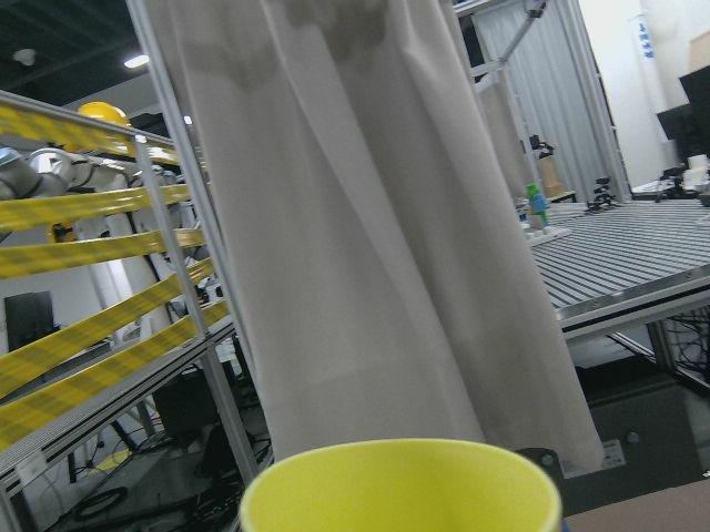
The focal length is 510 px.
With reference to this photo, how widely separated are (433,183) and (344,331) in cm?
30.3

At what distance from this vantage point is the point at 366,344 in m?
0.919

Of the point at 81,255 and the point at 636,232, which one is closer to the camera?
the point at 636,232

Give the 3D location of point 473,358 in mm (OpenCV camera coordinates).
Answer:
(205, 157, 895)

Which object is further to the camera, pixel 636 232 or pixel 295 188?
pixel 636 232

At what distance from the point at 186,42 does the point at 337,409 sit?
2.281 ft

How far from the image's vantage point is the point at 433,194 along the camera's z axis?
86.7 centimetres

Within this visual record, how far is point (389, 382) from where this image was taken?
0.917 metres

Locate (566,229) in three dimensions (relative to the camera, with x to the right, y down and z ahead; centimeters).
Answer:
(67.9, -12.3, 165.6)

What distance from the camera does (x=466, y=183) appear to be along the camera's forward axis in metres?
0.817

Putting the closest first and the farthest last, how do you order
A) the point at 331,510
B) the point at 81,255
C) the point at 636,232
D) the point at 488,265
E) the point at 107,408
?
the point at 331,510 → the point at 488,265 → the point at 636,232 → the point at 107,408 → the point at 81,255

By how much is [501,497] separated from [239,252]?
793 mm

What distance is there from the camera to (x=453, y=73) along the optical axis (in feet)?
2.628

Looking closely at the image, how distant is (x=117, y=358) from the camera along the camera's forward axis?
1600 millimetres

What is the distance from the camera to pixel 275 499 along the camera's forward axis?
6.12 inches

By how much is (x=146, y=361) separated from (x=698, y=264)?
159.5 cm

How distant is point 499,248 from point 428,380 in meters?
0.254

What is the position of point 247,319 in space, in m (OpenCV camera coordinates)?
(-0.189, 0.091, 0.910)

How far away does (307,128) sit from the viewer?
2.907 ft

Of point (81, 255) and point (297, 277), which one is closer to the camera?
point (297, 277)

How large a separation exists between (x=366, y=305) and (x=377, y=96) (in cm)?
35.8

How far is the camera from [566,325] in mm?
869

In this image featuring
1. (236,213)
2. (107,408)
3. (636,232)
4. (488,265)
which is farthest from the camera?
(107,408)
